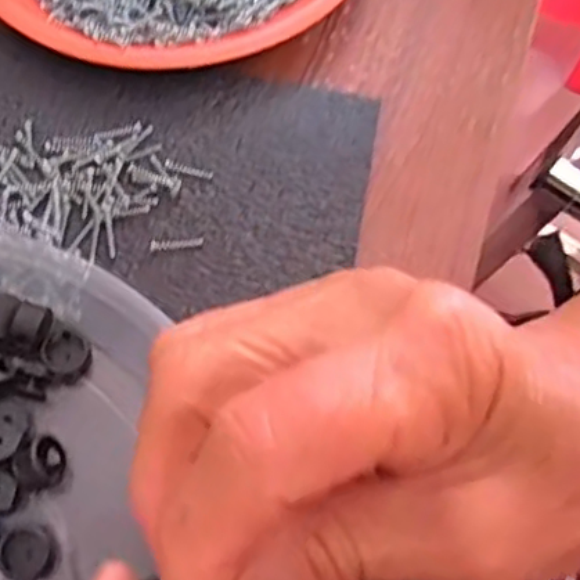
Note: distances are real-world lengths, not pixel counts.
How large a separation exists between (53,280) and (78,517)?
82 mm

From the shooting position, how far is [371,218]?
32.2 cm

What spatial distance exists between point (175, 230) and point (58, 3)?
0.367 ft

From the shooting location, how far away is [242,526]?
149 millimetres

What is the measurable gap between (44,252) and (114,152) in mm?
50

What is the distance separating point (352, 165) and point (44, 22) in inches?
5.49

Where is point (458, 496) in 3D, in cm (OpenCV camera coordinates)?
(3.1, 3.9, 16.3)

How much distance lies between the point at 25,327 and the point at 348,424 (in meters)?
0.153

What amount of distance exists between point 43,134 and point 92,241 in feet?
0.170

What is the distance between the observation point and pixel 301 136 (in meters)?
0.317

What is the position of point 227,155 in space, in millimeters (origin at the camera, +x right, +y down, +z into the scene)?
(-25, -54, 311)

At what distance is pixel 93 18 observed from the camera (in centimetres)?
30.4

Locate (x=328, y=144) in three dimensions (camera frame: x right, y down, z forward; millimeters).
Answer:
(15, -59, 318)

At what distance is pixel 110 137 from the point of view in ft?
0.996

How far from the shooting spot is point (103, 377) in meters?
0.274

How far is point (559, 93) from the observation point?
1009 millimetres

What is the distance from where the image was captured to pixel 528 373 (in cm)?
16.2

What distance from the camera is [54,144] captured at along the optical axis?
0.300 m
